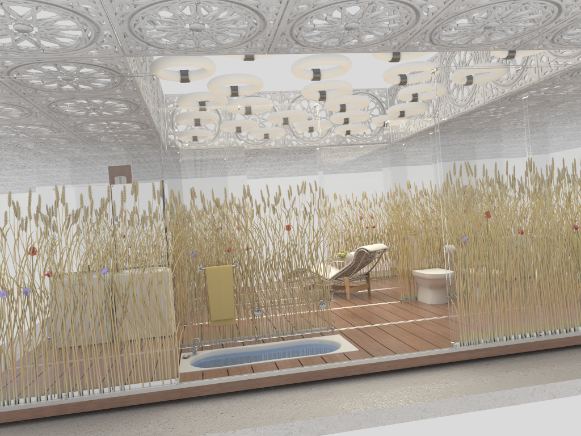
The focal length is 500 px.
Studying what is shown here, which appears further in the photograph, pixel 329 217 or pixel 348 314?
pixel 329 217

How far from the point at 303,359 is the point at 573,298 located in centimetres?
268

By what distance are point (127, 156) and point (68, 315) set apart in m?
1.37

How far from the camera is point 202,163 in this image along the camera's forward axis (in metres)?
5.48

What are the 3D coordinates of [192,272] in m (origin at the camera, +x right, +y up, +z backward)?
(-1.06, -0.59, -5.45)

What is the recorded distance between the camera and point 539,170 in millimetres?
4819

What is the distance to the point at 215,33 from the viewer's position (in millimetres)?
3924

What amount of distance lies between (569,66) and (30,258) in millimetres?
5179

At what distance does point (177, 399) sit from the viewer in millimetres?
4340

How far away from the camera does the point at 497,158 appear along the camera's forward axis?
4.74 metres

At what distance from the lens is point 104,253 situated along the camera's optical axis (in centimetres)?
410

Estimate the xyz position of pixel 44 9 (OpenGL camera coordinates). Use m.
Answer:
(-1.60, 1.35, -3.27)

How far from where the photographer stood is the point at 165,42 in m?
4.05

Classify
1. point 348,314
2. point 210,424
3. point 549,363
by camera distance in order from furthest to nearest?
point 348,314 > point 549,363 > point 210,424

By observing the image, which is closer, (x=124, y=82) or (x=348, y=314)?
(x=124, y=82)

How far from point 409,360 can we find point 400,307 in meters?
2.24

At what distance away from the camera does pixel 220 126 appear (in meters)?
5.53

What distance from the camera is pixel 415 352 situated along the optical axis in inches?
183

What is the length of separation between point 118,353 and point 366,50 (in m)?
3.40

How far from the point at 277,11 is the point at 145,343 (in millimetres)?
2796

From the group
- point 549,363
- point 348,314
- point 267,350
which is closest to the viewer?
point 549,363

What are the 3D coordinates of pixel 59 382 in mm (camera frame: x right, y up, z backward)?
(-1851, -1319, -4028)

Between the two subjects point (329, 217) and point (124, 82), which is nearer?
point (124, 82)
